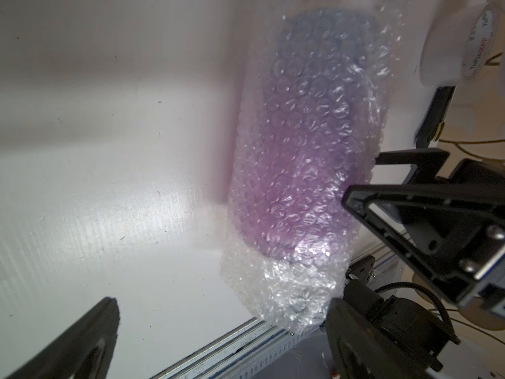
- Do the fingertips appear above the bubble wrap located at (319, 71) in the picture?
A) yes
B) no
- B)
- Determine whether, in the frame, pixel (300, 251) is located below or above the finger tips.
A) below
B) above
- B)
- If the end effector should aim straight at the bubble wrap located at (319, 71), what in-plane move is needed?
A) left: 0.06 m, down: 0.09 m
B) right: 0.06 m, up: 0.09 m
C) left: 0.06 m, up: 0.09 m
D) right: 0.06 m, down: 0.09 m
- B)
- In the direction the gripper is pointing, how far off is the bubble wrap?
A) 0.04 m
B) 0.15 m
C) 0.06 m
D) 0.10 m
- D)
